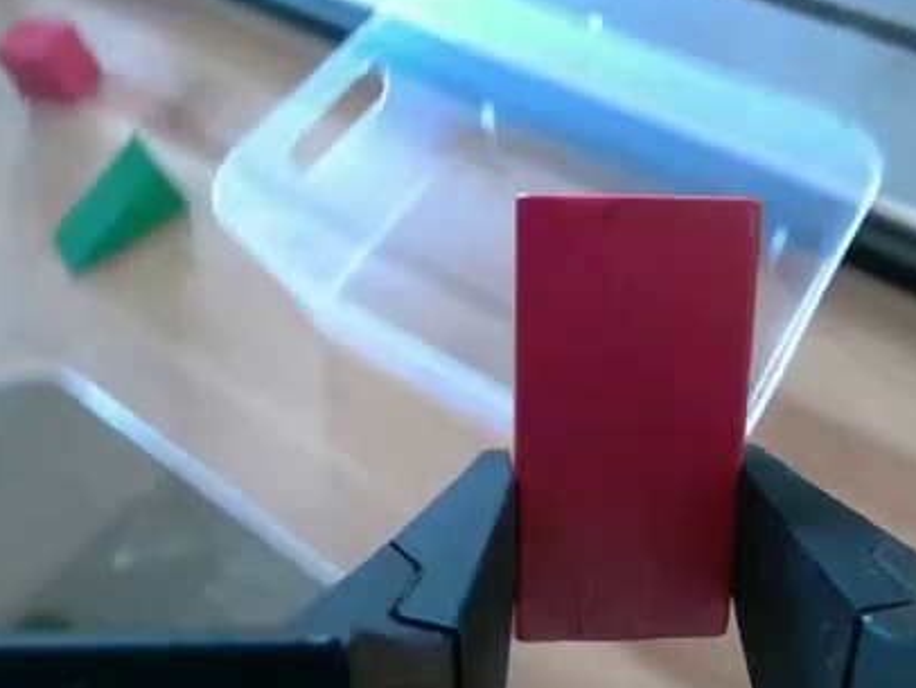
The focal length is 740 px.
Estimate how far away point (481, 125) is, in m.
0.355
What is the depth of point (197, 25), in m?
0.410
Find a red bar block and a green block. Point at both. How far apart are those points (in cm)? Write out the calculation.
Red bar block: pixel (632, 262), depth ≈ 8.9 cm
Green block: pixel (131, 204), depth ≈ 33.4 cm
Gap across the image ≈ 20.9 cm
Depth gap = 33.4 - 8.9 = 24.5 cm
Total distance = √(gap across the image² + depth gap²) = √(20.9² + 24.5²) = 32.2 cm
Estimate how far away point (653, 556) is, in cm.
9.4
